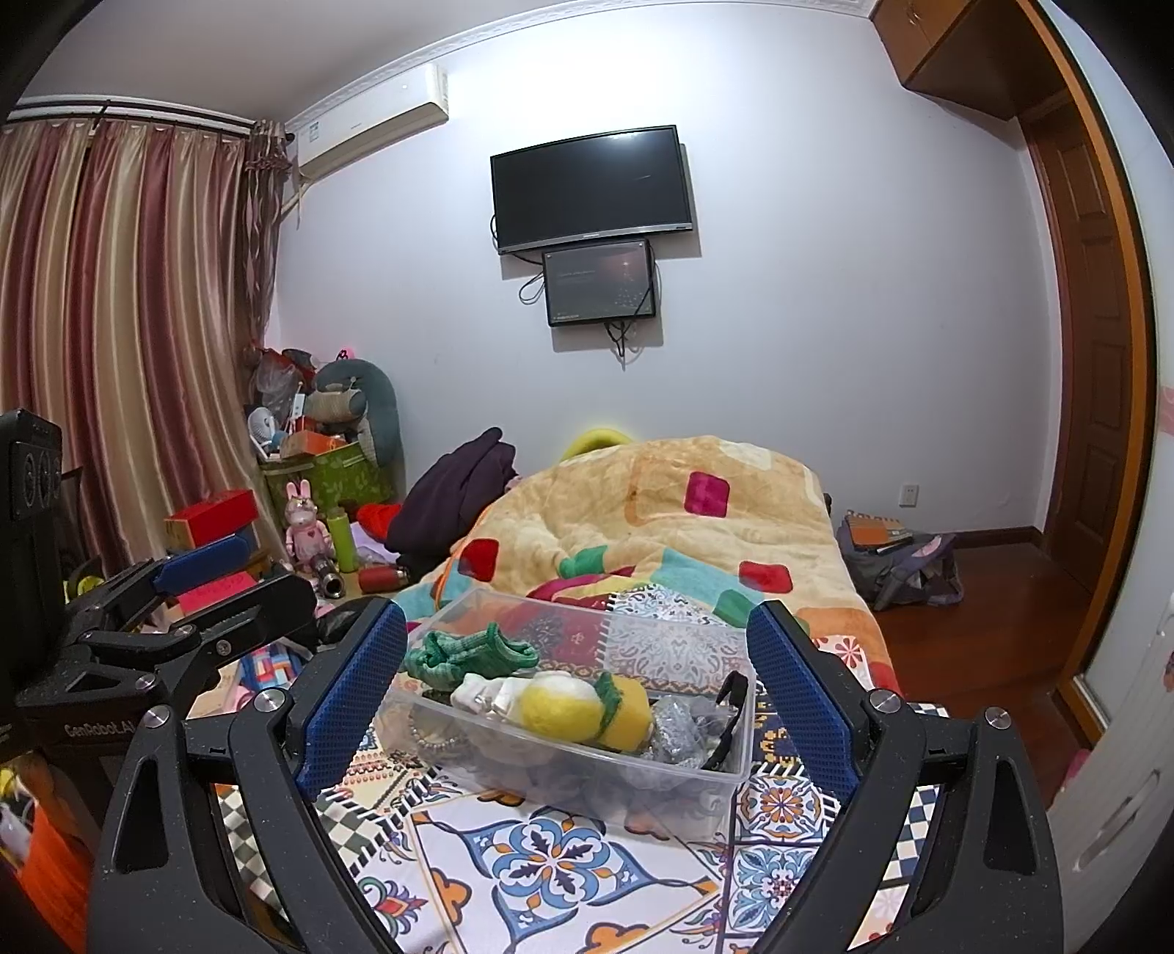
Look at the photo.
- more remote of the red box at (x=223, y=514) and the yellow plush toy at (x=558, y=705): the red box
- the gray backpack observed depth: 1164 millimeters
